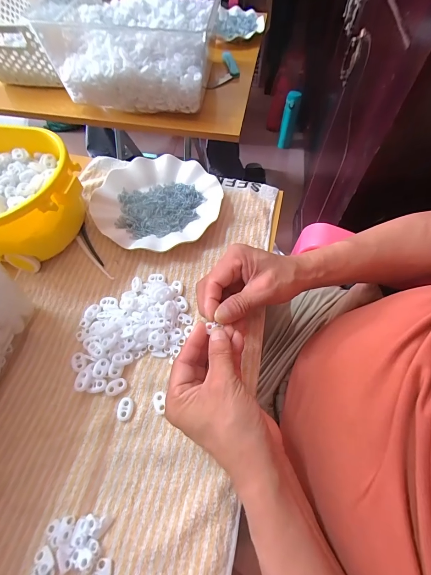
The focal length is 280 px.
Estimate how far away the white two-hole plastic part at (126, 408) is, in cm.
29.2
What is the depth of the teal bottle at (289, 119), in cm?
124.7
